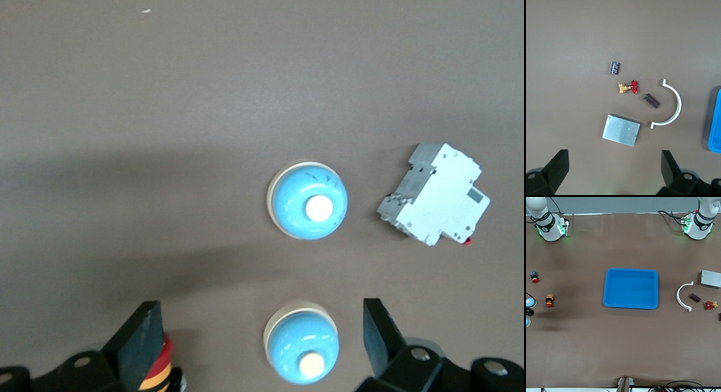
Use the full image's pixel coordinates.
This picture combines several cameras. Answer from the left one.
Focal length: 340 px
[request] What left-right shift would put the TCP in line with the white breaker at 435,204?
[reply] right: 133mm
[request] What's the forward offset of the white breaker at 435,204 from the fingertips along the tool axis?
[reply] 114mm
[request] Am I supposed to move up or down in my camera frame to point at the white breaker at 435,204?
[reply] up
